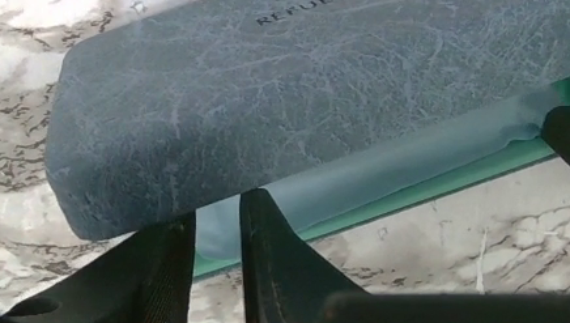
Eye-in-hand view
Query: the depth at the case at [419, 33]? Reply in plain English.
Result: From the lens, the case at [419, 33] is about 3.9 inches away.
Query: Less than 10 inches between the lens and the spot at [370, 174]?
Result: Yes.
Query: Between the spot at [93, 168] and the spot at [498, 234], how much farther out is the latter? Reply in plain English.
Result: The spot at [498, 234] sits deeper in the scene than the spot at [93, 168], by 4.9 inches.
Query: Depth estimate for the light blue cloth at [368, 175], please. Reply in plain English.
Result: As far as I can tell, the light blue cloth at [368, 175] is 7.6 inches from the camera.
